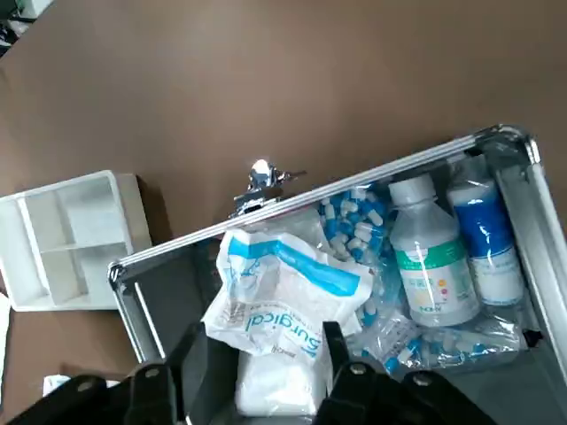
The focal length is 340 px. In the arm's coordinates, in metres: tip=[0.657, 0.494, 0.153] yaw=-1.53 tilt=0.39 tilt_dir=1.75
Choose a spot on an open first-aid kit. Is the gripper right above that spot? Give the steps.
Open first-aid kit: pixel (496, 142)
Spot straight below the gripper: (304, 292)
Error right in the picture ≈ 0.088 m
Error up in the picture ≈ 0.086 m
Picture right, in the arm's axes = (cos(yaw), sin(yaw)) = (cos(-1.53), sin(-1.53)) = (0.041, -0.999)
Picture up, in the arm's axes = (-sin(yaw), cos(yaw)) = (0.999, 0.041)
Move = error right × picture right + error up × picture up = 0.088 × (0.041, -0.999) + 0.086 × (0.999, 0.041) = (0.090, -0.084) m
Goal = tip + move = (0.657, 0.494) + (0.090, -0.084) = (0.747, 0.410) m
Length of the move = √(0.090² + (-0.084)²) = 0.123 m
Lined up (within 0.02 m)? 0.123 ≥ 0.02, so no
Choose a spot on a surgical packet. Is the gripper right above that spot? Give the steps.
Surgical packet: pixel (280, 301)
Spot straight below the gripper: (304, 292)
Error right in the picture ≈ -0.016 m
Error up in the picture ≈ -0.009 m
Picture right, in the arm's axes = (cos(yaw), sin(yaw)) = (cos(-1.53), sin(-1.53)) = (0.041, -0.999)
Picture up, in the arm's axes = (-sin(yaw), cos(yaw)) = (0.999, 0.041)
Move = error right × picture right + error up × picture up = -0.016 × (0.041, -0.999) + (-0.009) × (0.999, 0.041) = (-0.010, 0.016) m
Goal = tip + move = (0.657, 0.494) + (-0.010, 0.016) = (0.647, 0.510) m
Length of the move = √((-0.010)² + 0.016²) = 0.019 m
Lined up (within 0.02 m)? 0.019 < 0.02, so yes
